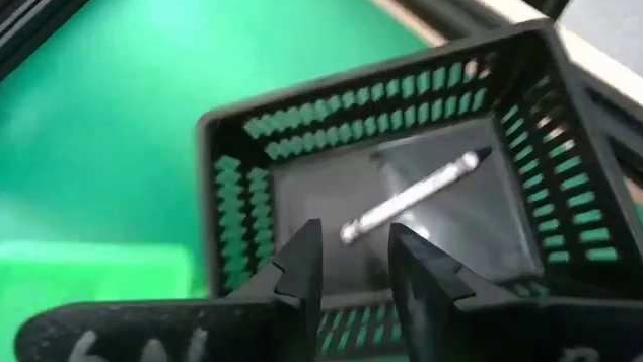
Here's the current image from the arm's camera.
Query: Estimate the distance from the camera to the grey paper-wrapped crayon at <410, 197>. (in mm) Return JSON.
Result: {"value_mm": 164}
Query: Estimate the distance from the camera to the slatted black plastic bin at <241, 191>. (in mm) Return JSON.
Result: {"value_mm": 168}
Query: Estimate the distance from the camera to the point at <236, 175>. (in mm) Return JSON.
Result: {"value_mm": 168}
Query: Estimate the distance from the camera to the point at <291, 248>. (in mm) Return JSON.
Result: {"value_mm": 82}
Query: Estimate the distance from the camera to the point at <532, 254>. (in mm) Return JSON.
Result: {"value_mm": 149}
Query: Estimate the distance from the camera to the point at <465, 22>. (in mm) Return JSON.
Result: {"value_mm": 187}
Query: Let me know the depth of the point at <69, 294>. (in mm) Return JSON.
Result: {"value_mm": 188}
